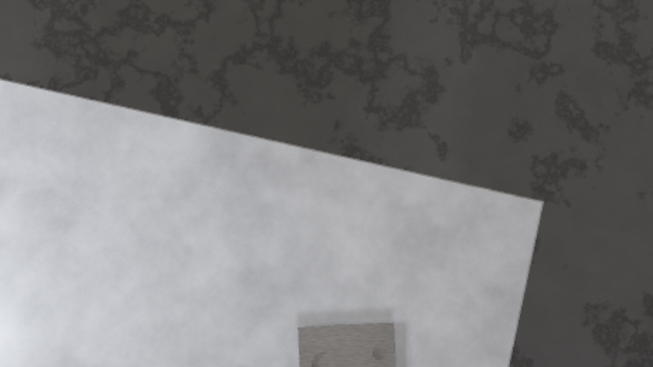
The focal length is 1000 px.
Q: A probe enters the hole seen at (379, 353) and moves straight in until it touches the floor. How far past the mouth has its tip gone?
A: 0.4 centimetres.
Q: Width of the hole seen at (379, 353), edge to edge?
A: 1.3 centimetres.
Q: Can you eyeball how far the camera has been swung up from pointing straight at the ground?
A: 10 deg.
